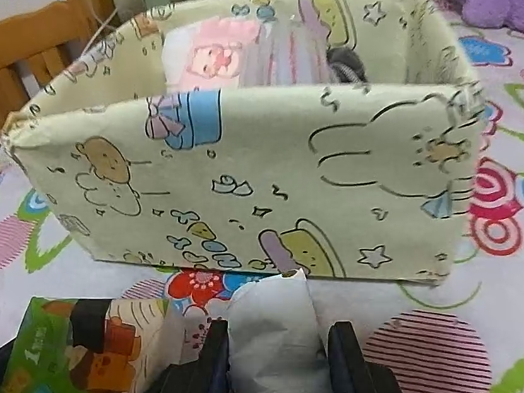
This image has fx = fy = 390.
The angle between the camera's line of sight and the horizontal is 41 degrees.
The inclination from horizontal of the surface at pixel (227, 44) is 31 degrees.
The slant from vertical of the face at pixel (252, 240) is 0 degrees.
